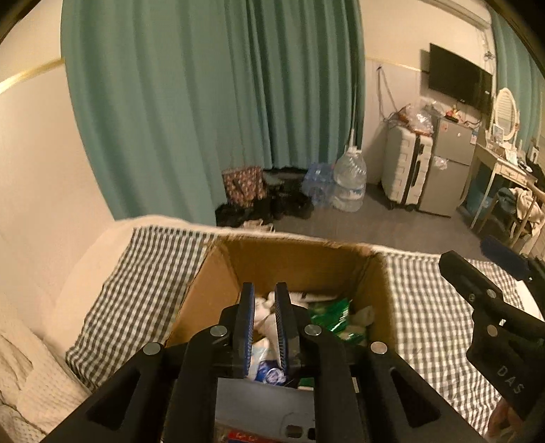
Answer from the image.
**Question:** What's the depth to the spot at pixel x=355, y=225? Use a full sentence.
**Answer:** In camera coordinates, the spot at pixel x=355, y=225 has a depth of 54.8 inches.

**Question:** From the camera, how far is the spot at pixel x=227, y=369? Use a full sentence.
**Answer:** The estimated depth of the spot at pixel x=227, y=369 from the camera is 2.4 inches.

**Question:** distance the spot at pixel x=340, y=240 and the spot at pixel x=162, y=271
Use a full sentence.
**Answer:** Taking depth into account, the spot at pixel x=340, y=240 and the spot at pixel x=162, y=271 are 42.9 inches apart.

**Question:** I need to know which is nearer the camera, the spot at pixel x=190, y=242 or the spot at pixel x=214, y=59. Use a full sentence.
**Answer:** Of the two, the spot at pixel x=190, y=242 and the spot at pixel x=214, y=59, the one nearest the camera is the spot at pixel x=190, y=242.

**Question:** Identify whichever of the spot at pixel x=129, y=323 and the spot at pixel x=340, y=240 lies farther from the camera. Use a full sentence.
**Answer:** Seen from the camera, of the spot at pixel x=129, y=323 and the spot at pixel x=340, y=240 the further one is the spot at pixel x=340, y=240.

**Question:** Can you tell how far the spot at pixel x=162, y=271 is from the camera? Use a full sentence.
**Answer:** The spot at pixel x=162, y=271 appears at a camera distance of 16.0 inches.

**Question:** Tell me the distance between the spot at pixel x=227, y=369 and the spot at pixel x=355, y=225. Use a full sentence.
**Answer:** The 3D distance between the spot at pixel x=227, y=369 and the spot at pixel x=355, y=225 comes to 57.0 inches.

